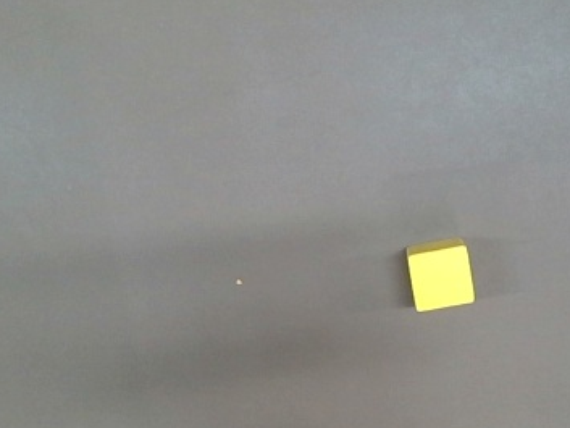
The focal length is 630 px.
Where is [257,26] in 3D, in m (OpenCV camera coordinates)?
(-0.021, -0.158, 0.560)

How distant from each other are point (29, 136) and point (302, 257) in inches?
10.54

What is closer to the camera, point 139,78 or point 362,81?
point 362,81

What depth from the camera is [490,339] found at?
554 millimetres

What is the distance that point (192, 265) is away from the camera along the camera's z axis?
597mm

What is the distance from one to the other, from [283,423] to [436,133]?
312 millimetres

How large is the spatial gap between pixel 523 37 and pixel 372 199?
18.7 centimetres

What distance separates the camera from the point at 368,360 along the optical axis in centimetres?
57.8

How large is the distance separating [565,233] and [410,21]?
22.8 cm

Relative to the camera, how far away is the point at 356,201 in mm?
562

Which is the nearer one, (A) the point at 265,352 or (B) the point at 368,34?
(B) the point at 368,34

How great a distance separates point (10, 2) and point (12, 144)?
0.12 meters

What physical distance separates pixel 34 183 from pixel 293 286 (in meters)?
0.25

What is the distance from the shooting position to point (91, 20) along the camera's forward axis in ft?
1.92

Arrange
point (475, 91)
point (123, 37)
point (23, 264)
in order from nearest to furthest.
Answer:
point (475, 91), point (123, 37), point (23, 264)

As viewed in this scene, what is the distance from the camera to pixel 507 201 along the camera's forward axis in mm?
537

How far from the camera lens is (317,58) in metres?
0.55

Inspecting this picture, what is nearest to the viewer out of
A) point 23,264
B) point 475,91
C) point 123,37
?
point 475,91

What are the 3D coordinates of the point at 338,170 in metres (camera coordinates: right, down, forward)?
(0.049, -0.038, 0.562)

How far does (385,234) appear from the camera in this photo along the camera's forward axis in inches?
22.09

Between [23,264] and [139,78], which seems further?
[23,264]

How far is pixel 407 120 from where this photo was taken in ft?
1.79

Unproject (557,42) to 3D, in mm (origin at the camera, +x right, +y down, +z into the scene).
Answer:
(230, -145, 515)
